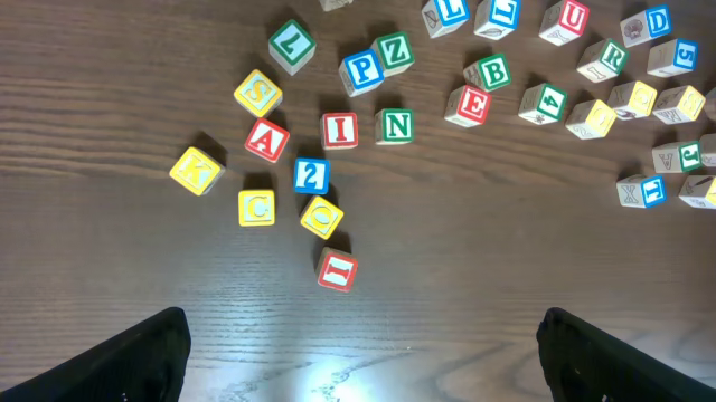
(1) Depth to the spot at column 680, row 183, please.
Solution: Approx. 17.4 inches.
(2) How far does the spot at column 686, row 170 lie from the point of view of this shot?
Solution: Approx. 15.9 inches.
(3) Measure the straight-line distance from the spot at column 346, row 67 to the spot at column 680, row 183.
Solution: Approx. 17.1 inches.
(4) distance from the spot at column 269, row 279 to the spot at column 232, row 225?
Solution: Approx. 2.5 inches.
